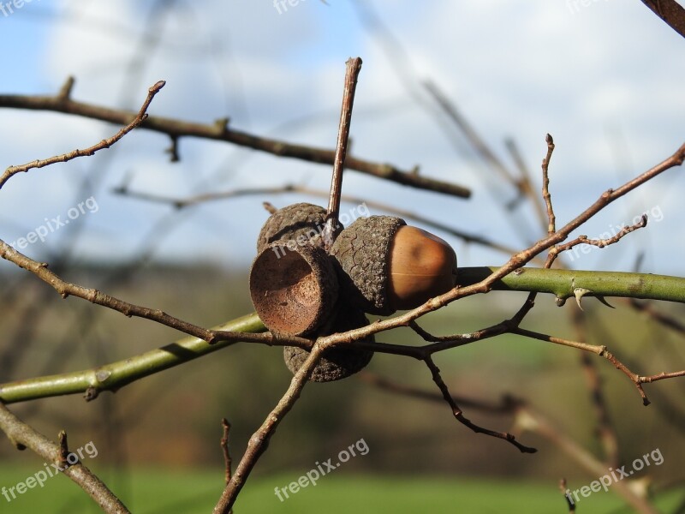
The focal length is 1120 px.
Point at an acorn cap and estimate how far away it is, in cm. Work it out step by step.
Location: (366, 262)
Opposite edges: (364, 311), (370, 216)
Span in the image = sqrt((370 - 364)^2 + (311 - 216)^2) = 95 px
True span: about 1.8 cm
Depth = focal length * true span / span in the image = 1120 * 1.8 / 95 = 21.2 cm
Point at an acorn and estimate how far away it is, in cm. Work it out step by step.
Location: (391, 265)
Opposite edges: (331, 254), (455, 272)
Span in the image = sqrt((455 - 331)^2 + (272 - 254)^2) = 125 px
True span: about 2.4 cm
Depth = focal length * true span / span in the image = 1120 * 2.4 / 125 = 21.5 cm
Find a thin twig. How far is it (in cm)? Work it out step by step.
Location: (342, 150)
Opposite edges: (328, 251), (355, 57)
Span in the image = sqrt((355 - 328)^2 + (251 - 57)^2) = 196 px
True span: about 3.9 cm
Depth = focal length * true span / span in the image = 1120 * 3.9 / 196 = 22.3 cm
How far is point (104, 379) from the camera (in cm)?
23.5
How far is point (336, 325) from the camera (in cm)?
21.8
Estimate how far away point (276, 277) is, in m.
0.21
